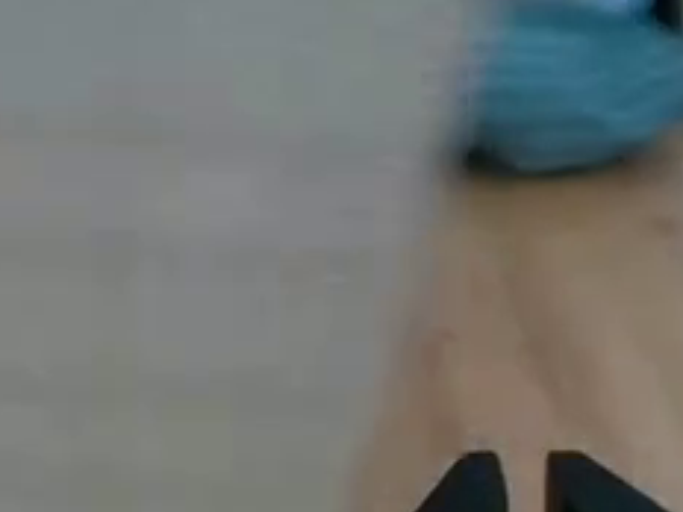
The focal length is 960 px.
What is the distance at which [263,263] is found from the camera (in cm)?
14.8

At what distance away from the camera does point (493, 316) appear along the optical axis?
39.7 centimetres

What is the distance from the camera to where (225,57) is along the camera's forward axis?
13.0cm

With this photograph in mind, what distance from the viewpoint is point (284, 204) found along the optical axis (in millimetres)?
143

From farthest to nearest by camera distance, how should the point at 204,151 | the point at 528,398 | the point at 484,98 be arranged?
the point at 484,98
the point at 528,398
the point at 204,151

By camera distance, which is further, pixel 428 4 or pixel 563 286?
pixel 563 286

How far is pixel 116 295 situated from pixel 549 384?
0.792 feet

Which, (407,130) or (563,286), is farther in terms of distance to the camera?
(563,286)

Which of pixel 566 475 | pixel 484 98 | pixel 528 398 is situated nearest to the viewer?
pixel 566 475

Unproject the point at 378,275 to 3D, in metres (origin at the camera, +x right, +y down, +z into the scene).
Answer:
(0.006, 0.003, 0.152)

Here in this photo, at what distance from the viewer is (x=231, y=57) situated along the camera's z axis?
5.13 inches

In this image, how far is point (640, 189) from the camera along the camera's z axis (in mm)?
546

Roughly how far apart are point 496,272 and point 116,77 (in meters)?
0.320

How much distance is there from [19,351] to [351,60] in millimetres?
70

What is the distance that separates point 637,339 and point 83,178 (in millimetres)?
308

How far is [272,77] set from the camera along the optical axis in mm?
133

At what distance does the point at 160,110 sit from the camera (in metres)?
0.134

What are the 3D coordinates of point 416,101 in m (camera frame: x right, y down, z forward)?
(0.011, -0.022, 0.136)

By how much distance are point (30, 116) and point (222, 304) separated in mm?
40

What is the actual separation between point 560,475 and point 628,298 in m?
0.349

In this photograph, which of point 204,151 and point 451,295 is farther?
point 451,295

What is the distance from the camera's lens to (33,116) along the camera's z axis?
0.133m

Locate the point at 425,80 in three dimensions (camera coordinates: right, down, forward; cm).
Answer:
(1.2, -2.4, 13.4)
